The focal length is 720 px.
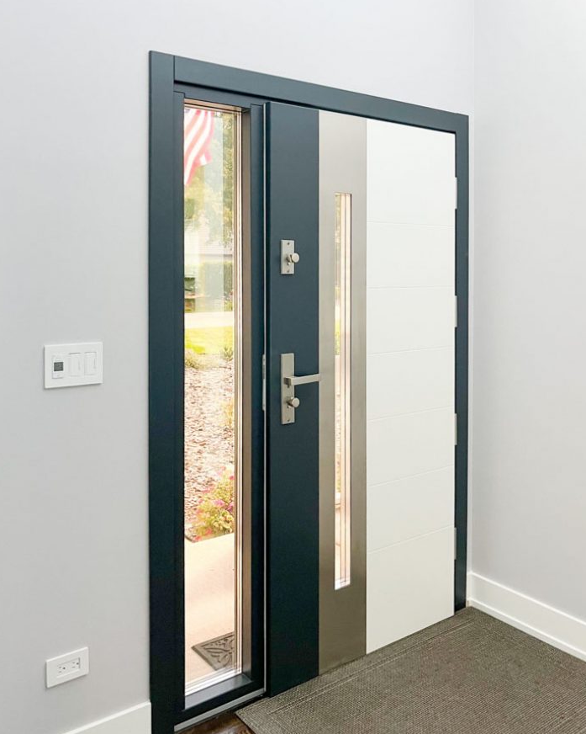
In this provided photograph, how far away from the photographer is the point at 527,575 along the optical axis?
9.00ft

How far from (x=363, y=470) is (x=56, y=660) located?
1.14 m

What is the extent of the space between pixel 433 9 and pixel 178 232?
4.54 feet

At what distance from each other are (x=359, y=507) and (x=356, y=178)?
1128mm

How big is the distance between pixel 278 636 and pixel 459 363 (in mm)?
1240

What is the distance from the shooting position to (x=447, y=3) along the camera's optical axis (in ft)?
8.83

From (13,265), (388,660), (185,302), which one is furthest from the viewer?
(388,660)

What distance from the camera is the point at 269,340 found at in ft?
7.34

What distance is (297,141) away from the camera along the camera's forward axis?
2243mm

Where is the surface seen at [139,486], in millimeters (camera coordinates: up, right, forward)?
(-342, -439, 2044)

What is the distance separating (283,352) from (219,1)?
1047 mm

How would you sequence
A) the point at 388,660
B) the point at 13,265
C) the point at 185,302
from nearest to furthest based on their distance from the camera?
1. the point at 13,265
2. the point at 185,302
3. the point at 388,660

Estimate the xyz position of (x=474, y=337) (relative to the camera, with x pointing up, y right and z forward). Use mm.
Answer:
(117, 733, 2888)

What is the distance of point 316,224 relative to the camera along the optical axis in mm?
2309

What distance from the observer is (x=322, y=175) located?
2311 millimetres

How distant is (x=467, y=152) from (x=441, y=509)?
1.39m

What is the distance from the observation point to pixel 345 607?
249 cm

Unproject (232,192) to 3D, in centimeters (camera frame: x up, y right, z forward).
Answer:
(54, -19, 222)

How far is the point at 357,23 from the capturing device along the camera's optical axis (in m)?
2.41

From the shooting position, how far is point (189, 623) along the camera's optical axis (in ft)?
7.39

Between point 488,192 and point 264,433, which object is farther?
point 488,192

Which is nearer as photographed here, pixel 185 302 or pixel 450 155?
pixel 185 302

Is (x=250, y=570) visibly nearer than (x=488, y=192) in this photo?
Yes
